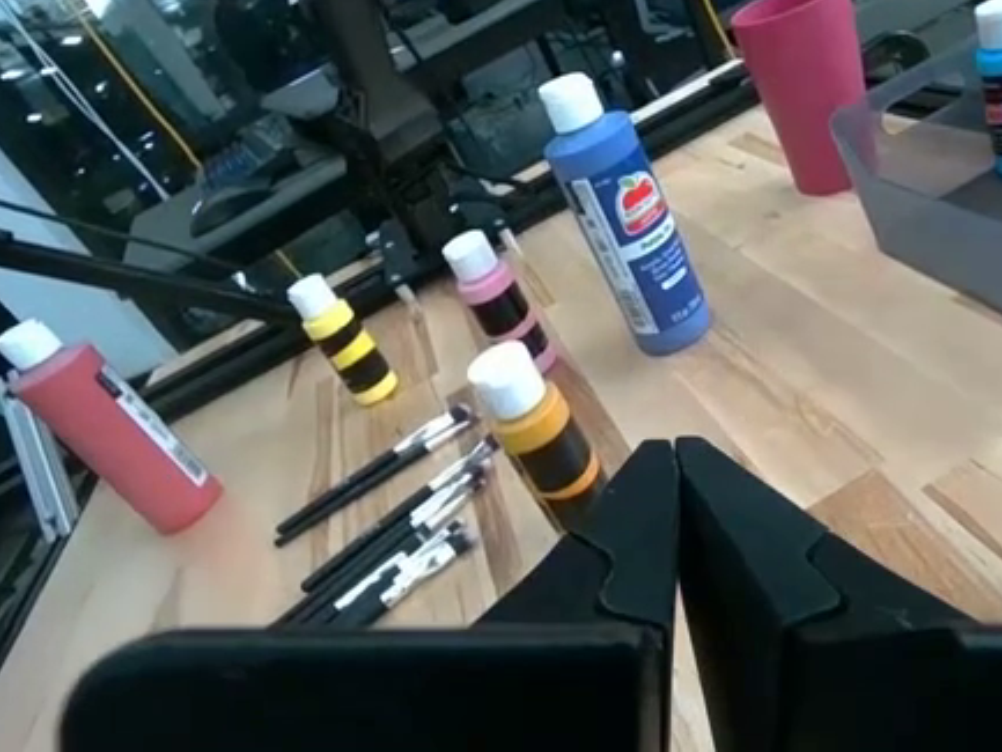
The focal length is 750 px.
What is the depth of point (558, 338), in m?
0.522
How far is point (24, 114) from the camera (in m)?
3.161
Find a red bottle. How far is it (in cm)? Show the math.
Position in the image: (75, 392)
Edges: (13, 328), (199, 515)
Span in the image = sqrt((199 - 13)^2 + (515 - 328)^2) = 264 px
Actual span ≈ 16.3 cm
Depth = focal length * actual span / span in the image = 750 * 16.3 / 264 = 46.3 cm
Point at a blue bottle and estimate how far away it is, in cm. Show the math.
Position in the image: (593, 151)
Edges: (560, 76), (682, 349)
Span in the image = sqrt((682 - 560)^2 + (349 - 76)^2) = 299 px
Actual span ≈ 16.7 cm
Depth = focal length * actual span / span in the image = 750 * 16.7 / 299 = 41.9 cm
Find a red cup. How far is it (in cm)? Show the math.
Position in the image: (794, 24)
Edges: (765, 105), (861, 71)
Span in the image = sqrt((861 - 765)^2 + (105 - 71)^2) = 102 px
Actual span ≈ 6.4 cm
Depth = focal length * actual span / span in the image = 750 * 6.4 / 102 = 47.1 cm
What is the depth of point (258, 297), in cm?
68.5
